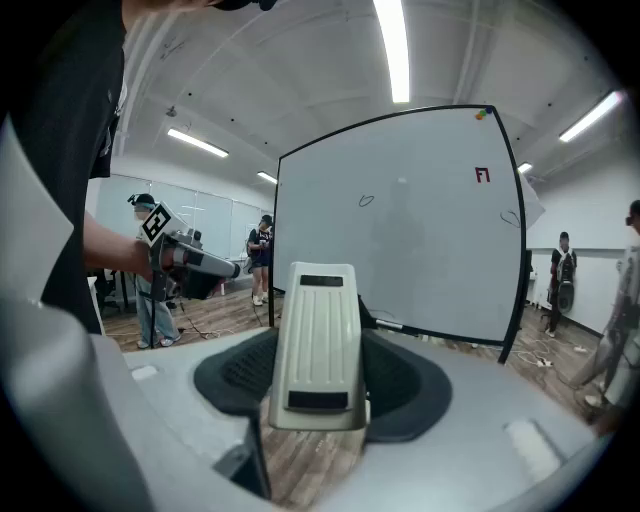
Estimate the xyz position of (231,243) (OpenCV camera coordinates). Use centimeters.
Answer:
(-271.3, -36.0, 419.3)

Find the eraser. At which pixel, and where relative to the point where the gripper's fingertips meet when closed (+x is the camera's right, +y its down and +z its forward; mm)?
(317, 346), offset (5, 1, -25)

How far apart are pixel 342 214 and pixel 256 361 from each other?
0.69 metres

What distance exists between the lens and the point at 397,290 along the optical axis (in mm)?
558

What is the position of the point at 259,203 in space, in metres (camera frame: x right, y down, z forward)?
(-2.224, -1.877, 5.094)

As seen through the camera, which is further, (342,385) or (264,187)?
(264,187)

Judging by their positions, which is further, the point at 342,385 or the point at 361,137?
the point at 361,137

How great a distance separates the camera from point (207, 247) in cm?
353.7

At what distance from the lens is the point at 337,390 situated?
0.220ft

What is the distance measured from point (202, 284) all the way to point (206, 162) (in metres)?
4.88

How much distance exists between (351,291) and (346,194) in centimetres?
66.8

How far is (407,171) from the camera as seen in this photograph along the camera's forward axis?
0.52 metres

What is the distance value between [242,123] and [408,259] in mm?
4081

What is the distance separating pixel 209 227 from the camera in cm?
353.9

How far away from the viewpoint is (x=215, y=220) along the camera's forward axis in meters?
3.68

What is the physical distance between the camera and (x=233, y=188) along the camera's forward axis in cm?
407.0

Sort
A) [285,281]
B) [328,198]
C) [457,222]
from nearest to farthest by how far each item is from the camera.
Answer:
[457,222]
[328,198]
[285,281]

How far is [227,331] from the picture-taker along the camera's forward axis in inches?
72.00
